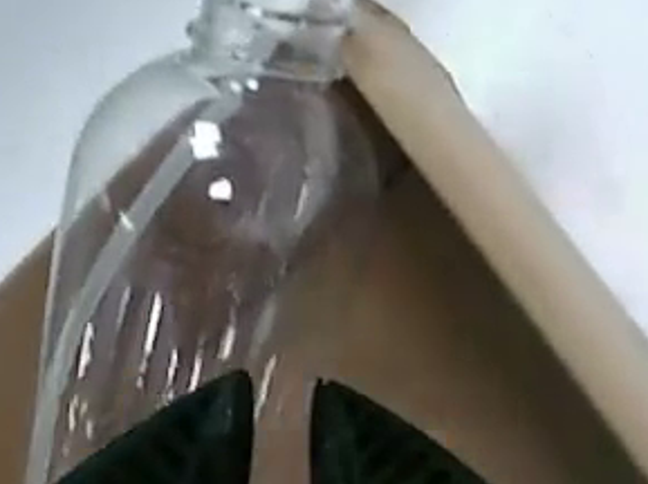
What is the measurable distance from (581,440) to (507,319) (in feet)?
0.079

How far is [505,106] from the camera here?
0.613ft

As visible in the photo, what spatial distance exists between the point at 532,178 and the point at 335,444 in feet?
0.249

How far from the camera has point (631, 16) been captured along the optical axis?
17.8 centimetres

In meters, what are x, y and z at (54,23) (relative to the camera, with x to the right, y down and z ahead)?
(-0.073, -0.059, 0.276)

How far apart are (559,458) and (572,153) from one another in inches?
2.07

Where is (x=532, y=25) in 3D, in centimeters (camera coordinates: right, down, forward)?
(3.8, -4.0, 18.9)

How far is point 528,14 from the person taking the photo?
7.49 inches

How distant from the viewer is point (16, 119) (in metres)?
0.272

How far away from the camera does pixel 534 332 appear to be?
168mm

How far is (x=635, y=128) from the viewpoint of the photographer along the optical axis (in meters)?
0.171

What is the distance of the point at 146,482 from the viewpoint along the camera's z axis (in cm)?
11.3

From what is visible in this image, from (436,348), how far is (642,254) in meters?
0.038

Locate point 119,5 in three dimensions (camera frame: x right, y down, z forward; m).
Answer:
(-0.052, -0.061, 0.262)

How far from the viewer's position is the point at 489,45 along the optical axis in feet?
0.633

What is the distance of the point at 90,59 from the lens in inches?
10.33
